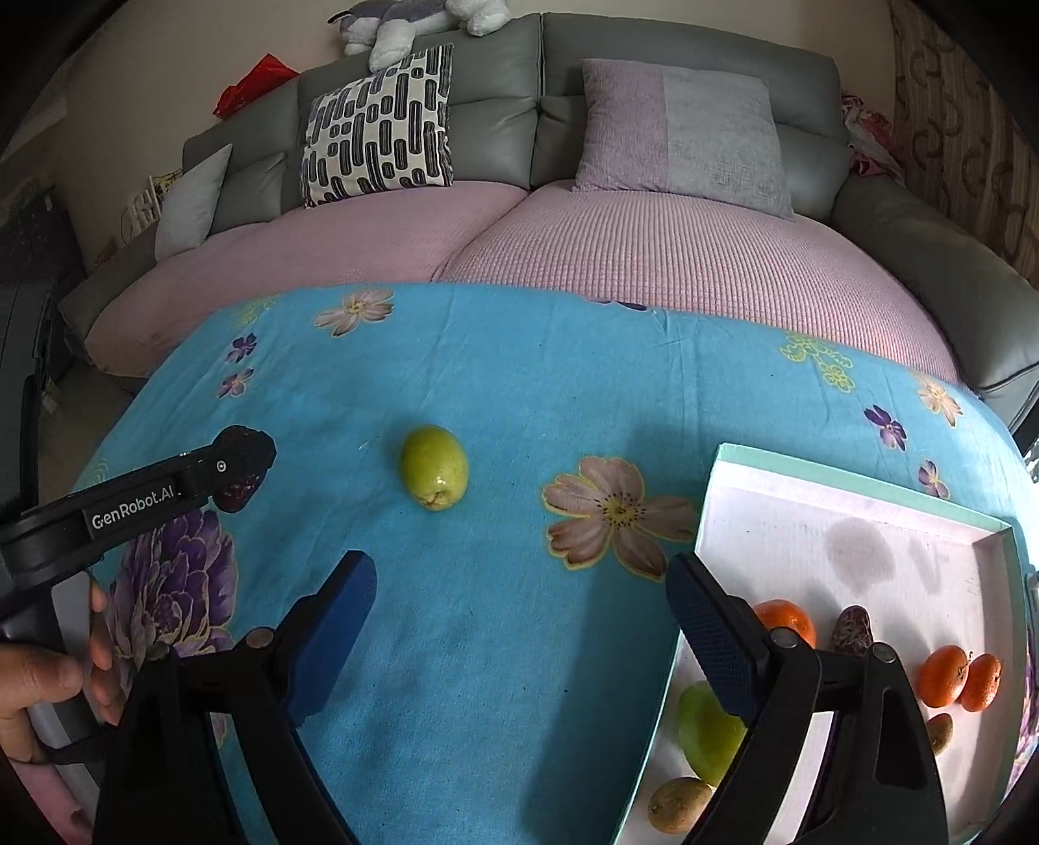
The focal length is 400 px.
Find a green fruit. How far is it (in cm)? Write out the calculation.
Location: (434, 467)
Opposite edges: (415, 429), (452, 504)
Apparent size = √((452 − 415)² + (504 − 429)²) = 84 px
Real size ≈ 4.5 cm
Depth = focal length × real size / apparent size = 400 × 4.5 / 84 = 21.4 cm
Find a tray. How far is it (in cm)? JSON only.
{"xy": [824, 538], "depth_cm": 17.0}
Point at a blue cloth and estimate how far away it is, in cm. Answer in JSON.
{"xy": [495, 702], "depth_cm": 14.5}
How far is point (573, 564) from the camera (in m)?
0.186
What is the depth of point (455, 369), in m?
0.283
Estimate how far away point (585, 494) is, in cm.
21.1
